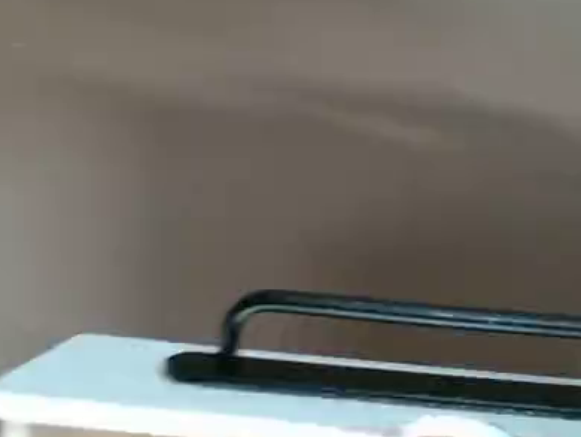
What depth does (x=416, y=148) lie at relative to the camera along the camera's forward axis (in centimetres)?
34.8

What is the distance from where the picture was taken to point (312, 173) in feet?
1.163

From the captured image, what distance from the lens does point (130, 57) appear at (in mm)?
357

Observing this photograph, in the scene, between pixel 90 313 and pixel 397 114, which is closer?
pixel 397 114

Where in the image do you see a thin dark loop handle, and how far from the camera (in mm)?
[441,340], 358 mm

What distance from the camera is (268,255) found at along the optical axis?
0.361m

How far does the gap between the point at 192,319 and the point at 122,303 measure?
46 millimetres

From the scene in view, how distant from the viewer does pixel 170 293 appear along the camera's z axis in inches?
14.49

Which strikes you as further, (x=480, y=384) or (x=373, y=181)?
(x=373, y=181)

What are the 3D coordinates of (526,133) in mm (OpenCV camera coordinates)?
(141, -51, 342)

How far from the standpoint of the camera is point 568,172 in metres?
0.342

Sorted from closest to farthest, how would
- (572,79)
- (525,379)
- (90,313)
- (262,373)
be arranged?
(262,373) < (525,379) < (572,79) < (90,313)

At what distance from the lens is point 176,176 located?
361 mm

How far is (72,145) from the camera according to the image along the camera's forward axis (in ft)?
1.197

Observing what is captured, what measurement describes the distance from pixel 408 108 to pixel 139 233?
0.182 metres

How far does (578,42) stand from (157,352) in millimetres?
291

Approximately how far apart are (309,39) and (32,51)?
0.544 feet

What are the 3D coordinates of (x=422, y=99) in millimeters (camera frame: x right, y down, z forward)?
(79, -70, 346)
